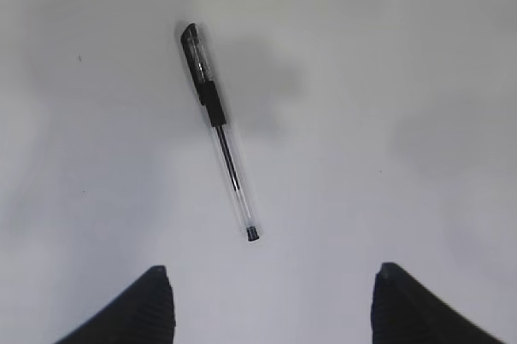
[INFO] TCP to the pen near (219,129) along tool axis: 17.7 cm
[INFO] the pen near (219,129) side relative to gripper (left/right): left
